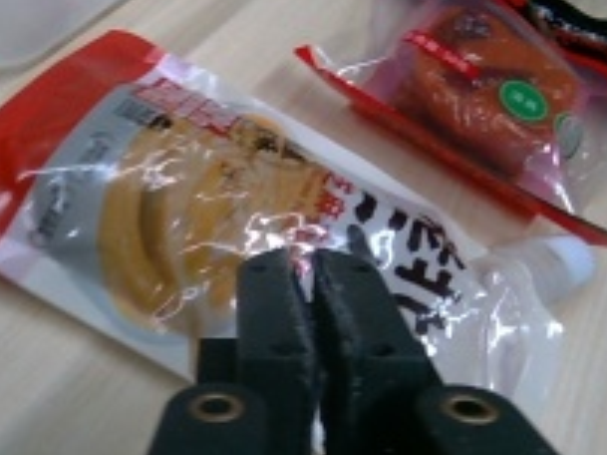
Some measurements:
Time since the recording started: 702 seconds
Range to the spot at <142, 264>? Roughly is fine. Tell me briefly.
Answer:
It's 154mm away.
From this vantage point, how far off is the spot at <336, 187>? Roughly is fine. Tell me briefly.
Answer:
It's 176mm away.
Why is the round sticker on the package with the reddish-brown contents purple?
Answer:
It's green, not purple.
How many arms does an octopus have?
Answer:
Eight arms.
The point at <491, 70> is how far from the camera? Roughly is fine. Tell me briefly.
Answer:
The point at <491, 70> sits about 223mm away.
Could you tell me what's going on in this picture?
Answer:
A dark gripper is positioned over a shiny plastic package with red, white and tan printing, lying on a pale wood-look surface. Behind it is a clear and red package with something reddish-brown inside, and parts of other objects show at the top corners.
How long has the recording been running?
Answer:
The recording has been running for 702 seconds.
